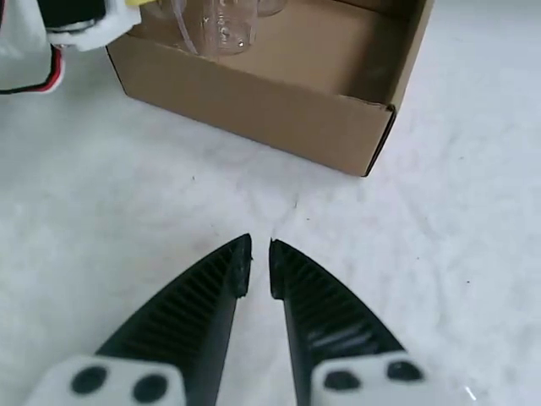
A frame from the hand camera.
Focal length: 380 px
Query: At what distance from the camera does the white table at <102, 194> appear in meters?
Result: Around 0.226 metres
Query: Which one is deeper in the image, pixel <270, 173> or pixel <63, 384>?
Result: Pixel <270, 173>
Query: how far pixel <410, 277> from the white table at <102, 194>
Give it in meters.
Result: Around 0.179 metres
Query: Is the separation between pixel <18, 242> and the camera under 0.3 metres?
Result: Yes
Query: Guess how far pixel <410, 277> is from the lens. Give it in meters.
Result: Around 0.205 metres
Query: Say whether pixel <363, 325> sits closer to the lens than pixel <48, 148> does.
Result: Yes
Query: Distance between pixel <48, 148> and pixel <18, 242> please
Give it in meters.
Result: Around 0.066 metres
